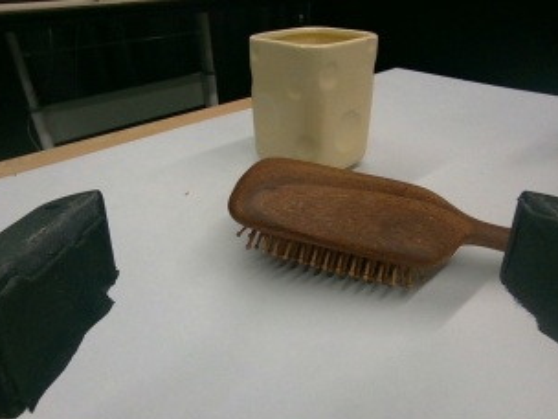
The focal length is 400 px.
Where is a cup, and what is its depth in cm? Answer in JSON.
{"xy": [311, 61], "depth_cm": 28.0}
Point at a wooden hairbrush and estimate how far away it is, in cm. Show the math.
Position in the image: (360, 225)
Edge pixels: (230, 197), (458, 247)
Size in pixels = √((458 − 230)² + (247 − 197)²) = 233 px
Real size ≈ 12.8 cm
Distance = focal length × real size / size in pixels = 400 × 12.8 / 233 = 22.0 cm
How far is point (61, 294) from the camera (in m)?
0.07
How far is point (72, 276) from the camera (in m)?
0.07
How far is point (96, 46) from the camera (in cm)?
163.1
